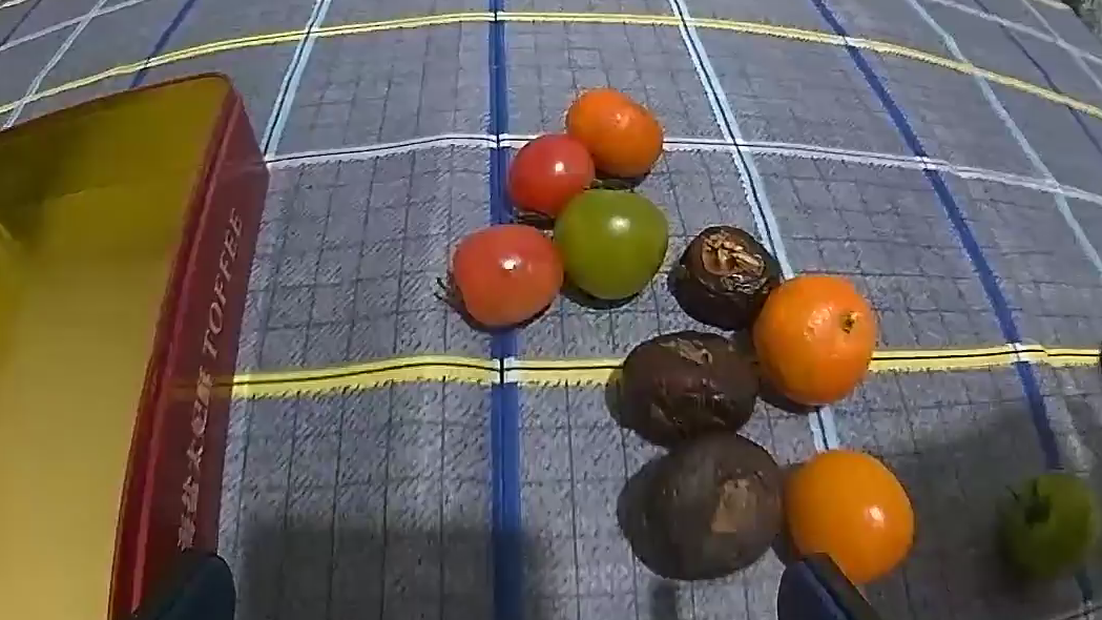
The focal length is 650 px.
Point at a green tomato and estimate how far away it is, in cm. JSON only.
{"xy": [608, 235], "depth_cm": 19.5}
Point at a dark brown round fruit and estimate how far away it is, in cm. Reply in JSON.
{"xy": [690, 383], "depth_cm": 16.9}
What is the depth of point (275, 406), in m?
0.199
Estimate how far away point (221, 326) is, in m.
0.195
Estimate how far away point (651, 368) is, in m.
0.175
